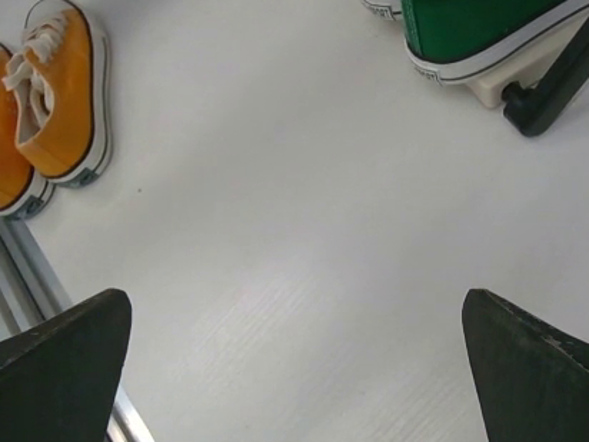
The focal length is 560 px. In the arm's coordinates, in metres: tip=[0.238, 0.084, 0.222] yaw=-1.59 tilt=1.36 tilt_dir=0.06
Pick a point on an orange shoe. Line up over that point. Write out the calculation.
Orange shoe: pixel (5, 183)
Going straight down, the gripper lands at: (425, 416)
Error right in the image: about -0.345 m
Error up in the image: about 0.209 m
Image right, in the arm's axes = (cos(yaw), sin(yaw)) = (cos(-1.59), sin(-1.59)) = (-0.019, -1.000)
Image up, in the arm's axes = (-sin(yaw), cos(yaw)) = (1.000, -0.019)
Move = error right * image right + error up * image up = -0.345 * (-0.019, -1.000) + 0.209 * (1.000, -0.019) = (0.216, 0.341) m
Goal = tip + move = (0.238, 0.084) + (0.216, 0.341) = (0.454, 0.425) m
Length of the move = sqrt(0.216^2 + 0.341^2) = 0.404 m
Lined up to begin with (within 0.02 m)? 0.404 >= 0.02, so no
